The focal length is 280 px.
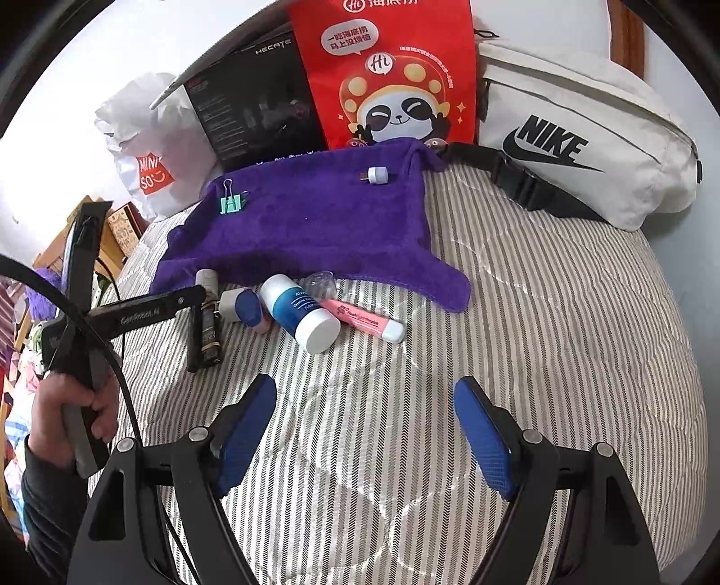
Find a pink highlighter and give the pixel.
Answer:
[367,321]

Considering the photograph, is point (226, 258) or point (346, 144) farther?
point (346, 144)

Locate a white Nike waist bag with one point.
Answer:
(581,140)

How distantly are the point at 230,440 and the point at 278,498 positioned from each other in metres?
0.14

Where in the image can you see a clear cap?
(322, 284)

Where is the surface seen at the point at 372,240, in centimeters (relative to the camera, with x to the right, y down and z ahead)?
(0.7, -6.7, 27.9)

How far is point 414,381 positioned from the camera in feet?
0.65

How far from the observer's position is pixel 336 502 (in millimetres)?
158

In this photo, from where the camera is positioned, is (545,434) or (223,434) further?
(545,434)

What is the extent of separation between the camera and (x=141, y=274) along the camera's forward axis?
365mm

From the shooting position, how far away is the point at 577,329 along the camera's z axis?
190mm

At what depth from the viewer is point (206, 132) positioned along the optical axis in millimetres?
356

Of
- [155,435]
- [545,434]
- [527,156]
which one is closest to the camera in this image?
[545,434]

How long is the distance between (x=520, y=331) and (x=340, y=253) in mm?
165

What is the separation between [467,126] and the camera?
0.32 meters

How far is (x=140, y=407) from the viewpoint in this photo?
0.22 m

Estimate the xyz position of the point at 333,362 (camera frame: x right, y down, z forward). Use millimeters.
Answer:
(-26, 45, 220)

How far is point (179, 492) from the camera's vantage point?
0.150ft

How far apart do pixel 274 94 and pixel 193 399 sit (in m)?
0.42

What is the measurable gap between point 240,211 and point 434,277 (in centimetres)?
30.9
